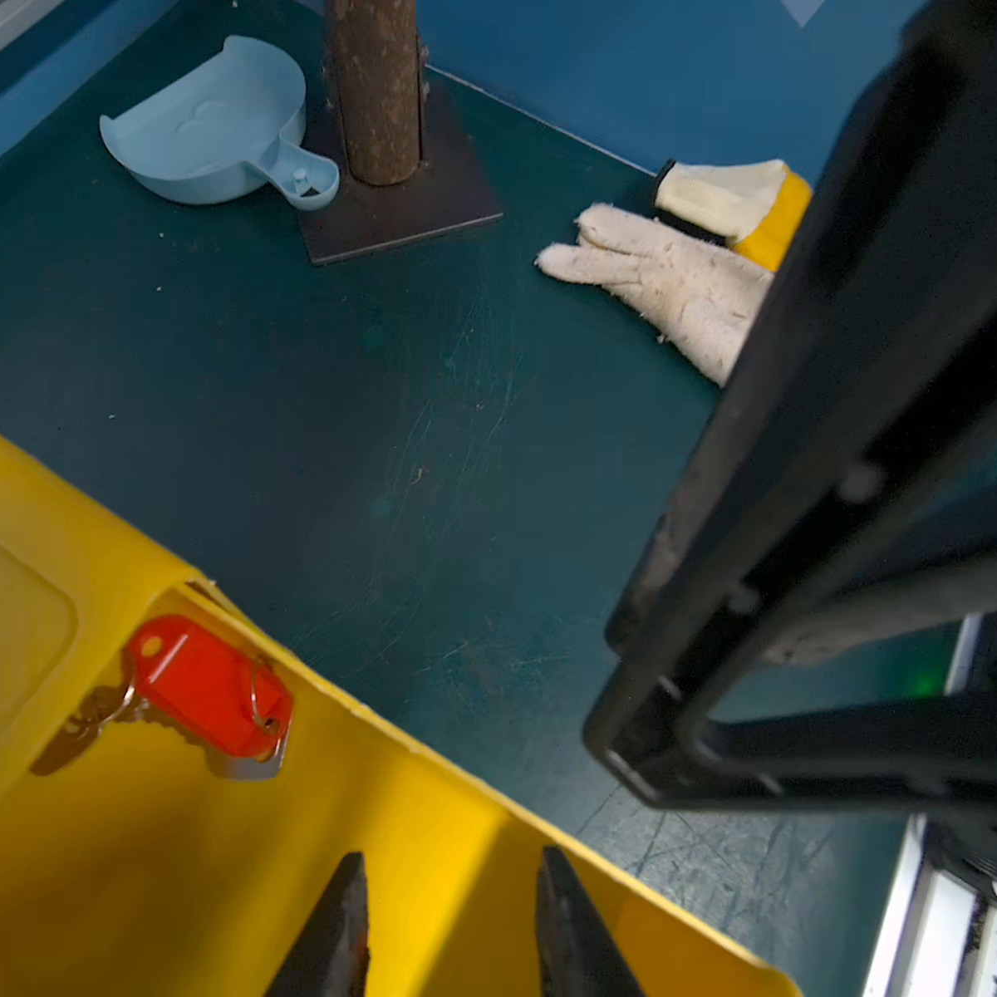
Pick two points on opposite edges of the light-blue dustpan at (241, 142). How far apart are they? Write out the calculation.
True size: about 11.8 cm
Endpoints: (159, 195), (304, 104)
Size in pixels = sqrt((304 - 159)^2 + (195 - 104)^2) = 171 px
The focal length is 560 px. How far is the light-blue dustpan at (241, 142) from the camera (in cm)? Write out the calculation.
Depth = focal length * true size / size in pixels = 560 * 11.8 / 171 = 38.6 cm
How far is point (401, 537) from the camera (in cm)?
32.4
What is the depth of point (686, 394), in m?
0.365
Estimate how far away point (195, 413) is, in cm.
34.0
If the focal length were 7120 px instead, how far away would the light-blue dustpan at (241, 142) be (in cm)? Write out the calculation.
Depth = focal length * true size / size in pixels = 7120 * 11.8 / 171 = 491.3 cm
